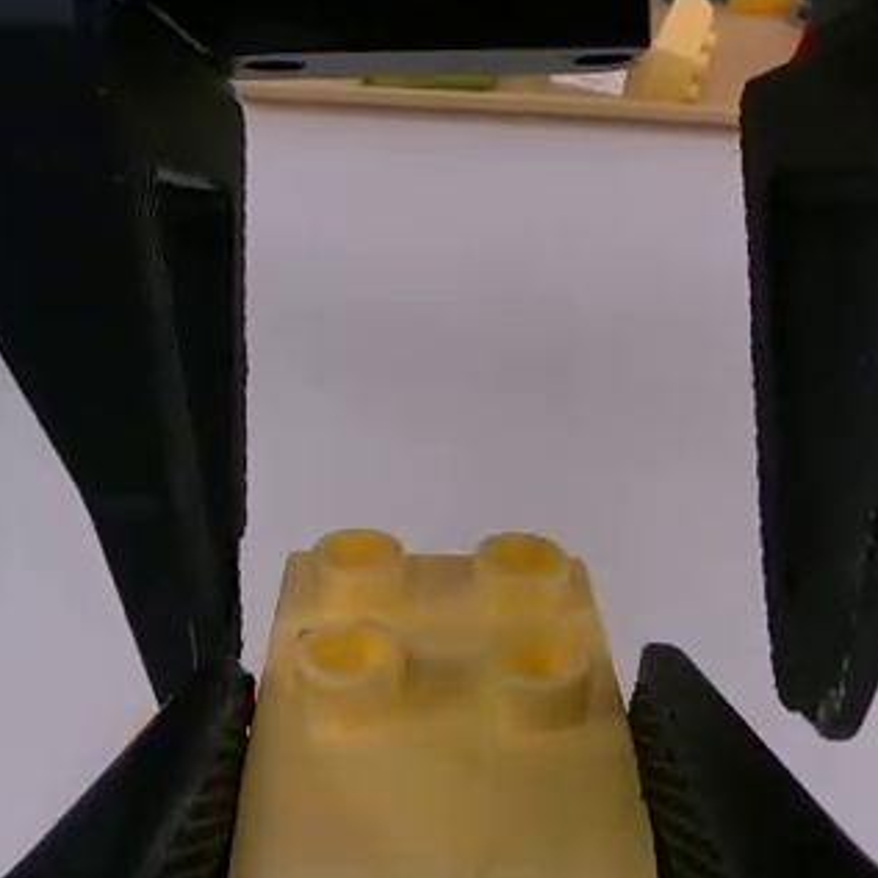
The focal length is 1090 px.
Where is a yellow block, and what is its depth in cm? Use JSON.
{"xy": [439, 810], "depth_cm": 8.2}
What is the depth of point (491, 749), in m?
0.09
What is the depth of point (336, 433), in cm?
38.7
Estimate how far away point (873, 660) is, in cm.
10.8
